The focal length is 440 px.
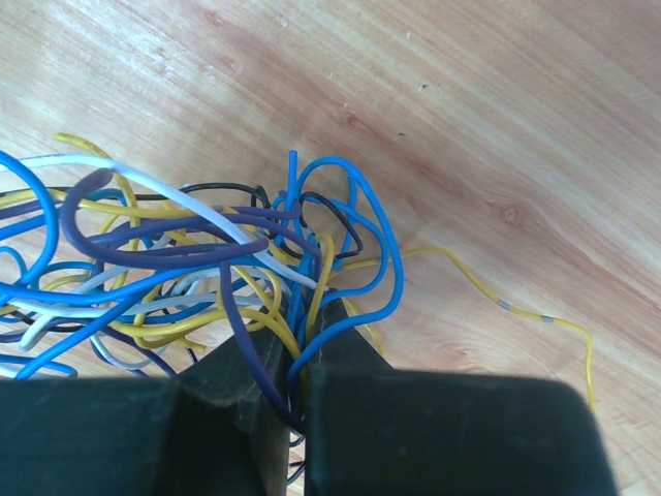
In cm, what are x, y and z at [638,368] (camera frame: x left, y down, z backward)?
(-10.7, 4.2, -15.6)

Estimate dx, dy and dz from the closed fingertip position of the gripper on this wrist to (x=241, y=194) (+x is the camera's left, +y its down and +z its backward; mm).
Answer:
(18, -34, 11)

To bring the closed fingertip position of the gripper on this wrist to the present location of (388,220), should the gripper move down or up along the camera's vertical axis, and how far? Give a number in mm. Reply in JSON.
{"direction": "up", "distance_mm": 26}

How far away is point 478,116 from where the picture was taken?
0.118 m

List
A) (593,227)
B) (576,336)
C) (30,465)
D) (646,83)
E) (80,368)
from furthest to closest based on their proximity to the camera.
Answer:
(80,368) > (576,336) > (593,227) > (646,83) > (30,465)

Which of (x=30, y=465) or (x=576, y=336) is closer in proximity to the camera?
(x=30, y=465)

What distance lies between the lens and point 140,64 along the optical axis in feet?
0.394

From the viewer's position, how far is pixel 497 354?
0.523ft

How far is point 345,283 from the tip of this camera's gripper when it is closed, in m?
0.016

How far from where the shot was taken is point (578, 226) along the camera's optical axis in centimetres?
13.1

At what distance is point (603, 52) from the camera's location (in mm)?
108

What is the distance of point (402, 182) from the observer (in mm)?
130

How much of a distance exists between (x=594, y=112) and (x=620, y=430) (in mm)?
127

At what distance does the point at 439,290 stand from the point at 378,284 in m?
0.020

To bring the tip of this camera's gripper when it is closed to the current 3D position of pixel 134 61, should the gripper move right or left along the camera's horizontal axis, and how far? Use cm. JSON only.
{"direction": "left", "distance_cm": 4.4}

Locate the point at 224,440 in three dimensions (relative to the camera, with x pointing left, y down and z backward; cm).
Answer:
(1.2, 2.2, -5.0)

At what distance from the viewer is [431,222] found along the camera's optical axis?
0.445 feet

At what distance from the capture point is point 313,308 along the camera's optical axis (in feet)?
0.372

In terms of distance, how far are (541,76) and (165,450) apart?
118 millimetres

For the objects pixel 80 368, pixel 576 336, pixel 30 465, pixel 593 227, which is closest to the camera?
pixel 30 465

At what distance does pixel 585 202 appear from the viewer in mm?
127

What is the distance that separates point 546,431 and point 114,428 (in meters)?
0.031

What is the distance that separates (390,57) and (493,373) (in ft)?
0.382

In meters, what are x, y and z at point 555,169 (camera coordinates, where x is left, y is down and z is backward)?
(-0.062, -0.022, -0.124)

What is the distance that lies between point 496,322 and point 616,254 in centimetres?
4.2

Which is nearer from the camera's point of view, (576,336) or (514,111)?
(514,111)
